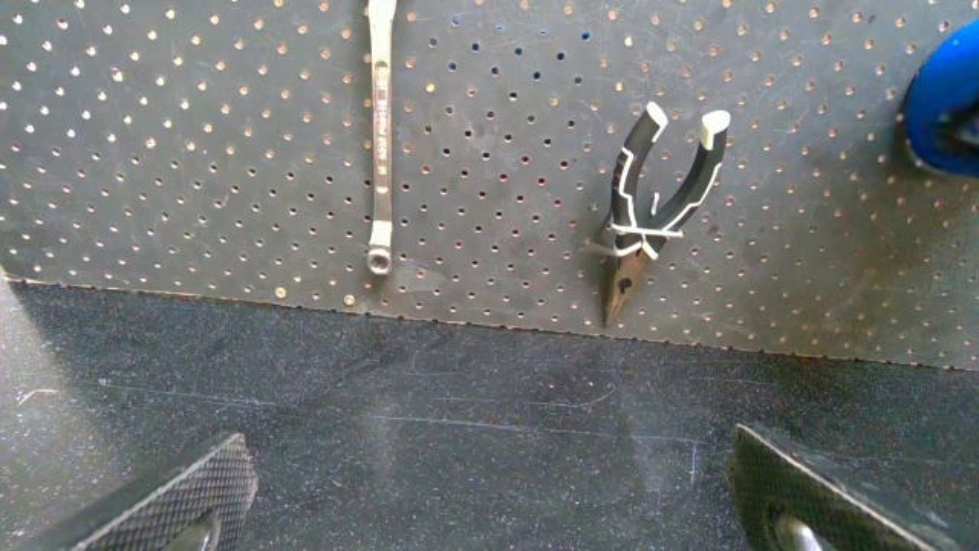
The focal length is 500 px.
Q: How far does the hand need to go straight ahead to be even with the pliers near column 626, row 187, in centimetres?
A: 22.9 cm.
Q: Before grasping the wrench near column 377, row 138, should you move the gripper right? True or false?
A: False.
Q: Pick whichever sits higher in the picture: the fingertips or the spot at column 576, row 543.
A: The fingertips.
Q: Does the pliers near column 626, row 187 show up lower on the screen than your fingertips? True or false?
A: False.
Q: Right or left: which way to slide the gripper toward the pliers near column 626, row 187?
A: Right.
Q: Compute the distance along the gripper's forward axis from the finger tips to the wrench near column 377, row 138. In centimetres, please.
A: 23.8 cm.
